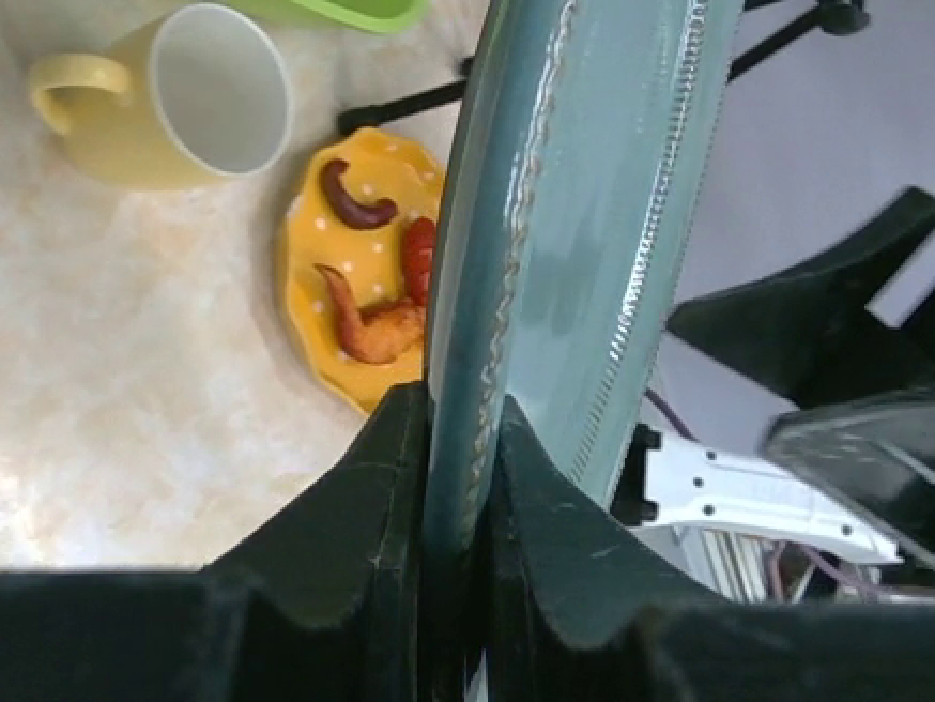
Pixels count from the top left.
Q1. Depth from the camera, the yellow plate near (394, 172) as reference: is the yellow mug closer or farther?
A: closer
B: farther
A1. A

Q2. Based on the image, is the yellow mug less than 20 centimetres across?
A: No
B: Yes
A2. B

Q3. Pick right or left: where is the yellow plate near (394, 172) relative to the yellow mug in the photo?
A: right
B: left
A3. A

